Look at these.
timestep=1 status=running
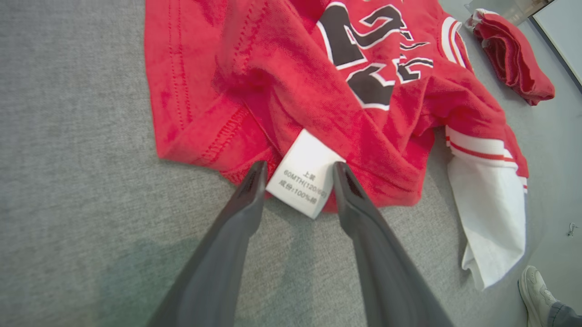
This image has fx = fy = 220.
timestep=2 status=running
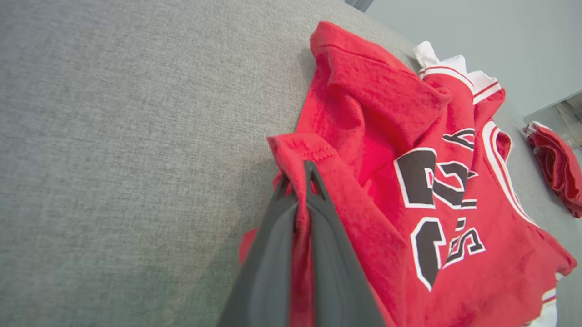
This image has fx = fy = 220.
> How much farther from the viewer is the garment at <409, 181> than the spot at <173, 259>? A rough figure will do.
About 50 millimetres further away.
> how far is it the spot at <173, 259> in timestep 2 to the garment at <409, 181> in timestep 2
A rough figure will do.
Approximately 148 millimetres.
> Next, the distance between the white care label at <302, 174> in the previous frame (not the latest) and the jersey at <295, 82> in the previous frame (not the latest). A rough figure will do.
That's roughly 42 millimetres.
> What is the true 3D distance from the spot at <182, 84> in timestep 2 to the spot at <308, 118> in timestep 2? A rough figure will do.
Around 87 millimetres, point to point.
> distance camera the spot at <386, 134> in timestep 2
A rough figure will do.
Maybe 174 millimetres.
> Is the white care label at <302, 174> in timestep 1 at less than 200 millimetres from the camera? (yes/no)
yes
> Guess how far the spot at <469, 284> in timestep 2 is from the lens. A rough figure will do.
About 164 millimetres.
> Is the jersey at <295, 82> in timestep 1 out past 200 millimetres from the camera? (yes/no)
no
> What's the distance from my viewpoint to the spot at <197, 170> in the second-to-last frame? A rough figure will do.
The spot at <197, 170> in the second-to-last frame sits about 105 millimetres away.
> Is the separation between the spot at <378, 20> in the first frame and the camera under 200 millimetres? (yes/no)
yes
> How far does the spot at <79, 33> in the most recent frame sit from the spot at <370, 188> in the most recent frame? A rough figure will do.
Roughly 206 millimetres in a straight line.
